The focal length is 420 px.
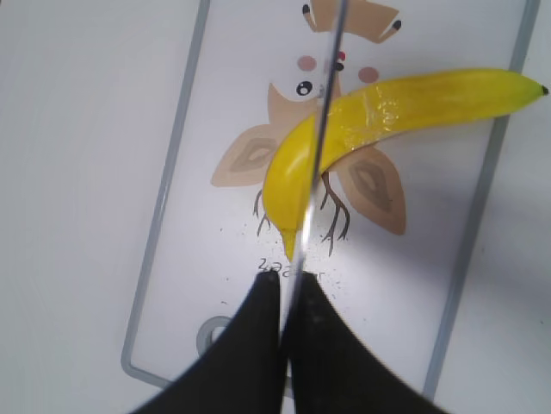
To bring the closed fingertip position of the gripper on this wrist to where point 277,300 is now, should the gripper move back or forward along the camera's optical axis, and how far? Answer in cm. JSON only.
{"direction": "back", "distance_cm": 2.0}

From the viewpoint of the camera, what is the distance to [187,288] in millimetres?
315

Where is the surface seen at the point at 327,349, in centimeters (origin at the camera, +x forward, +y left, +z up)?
(8.0, -0.9, -2.9)

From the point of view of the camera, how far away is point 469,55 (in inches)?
10.78

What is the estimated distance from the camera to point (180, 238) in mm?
315

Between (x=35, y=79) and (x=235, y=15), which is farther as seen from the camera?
(x=35, y=79)

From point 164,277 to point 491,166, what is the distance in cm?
24.0

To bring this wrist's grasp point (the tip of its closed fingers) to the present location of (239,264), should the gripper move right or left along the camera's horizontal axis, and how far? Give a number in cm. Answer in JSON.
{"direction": "left", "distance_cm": 3.0}

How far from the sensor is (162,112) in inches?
12.60

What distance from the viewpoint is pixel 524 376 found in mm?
278

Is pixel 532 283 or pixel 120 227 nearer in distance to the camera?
pixel 532 283

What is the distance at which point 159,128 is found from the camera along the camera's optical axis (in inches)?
12.63

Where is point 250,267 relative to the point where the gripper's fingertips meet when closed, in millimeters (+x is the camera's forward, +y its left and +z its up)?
(184, 22, -20)

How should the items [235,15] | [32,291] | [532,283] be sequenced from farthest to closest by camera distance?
[32,291]
[235,15]
[532,283]

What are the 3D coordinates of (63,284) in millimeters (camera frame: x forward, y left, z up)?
(344, 173, -72)

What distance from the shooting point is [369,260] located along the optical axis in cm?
28.8

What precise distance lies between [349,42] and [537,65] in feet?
0.387

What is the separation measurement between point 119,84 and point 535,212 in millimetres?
307

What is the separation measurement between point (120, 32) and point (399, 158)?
228mm

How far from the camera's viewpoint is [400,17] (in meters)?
0.280

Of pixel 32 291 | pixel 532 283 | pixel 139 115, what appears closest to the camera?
pixel 532 283

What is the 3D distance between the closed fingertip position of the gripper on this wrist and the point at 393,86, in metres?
0.177

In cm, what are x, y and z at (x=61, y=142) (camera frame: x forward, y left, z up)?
(33.9, 17.2, 4.1)

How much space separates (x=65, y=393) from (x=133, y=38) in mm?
288

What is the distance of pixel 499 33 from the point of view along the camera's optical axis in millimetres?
270

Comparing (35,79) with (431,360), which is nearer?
(431,360)

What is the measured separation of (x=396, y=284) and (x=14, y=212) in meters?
0.307
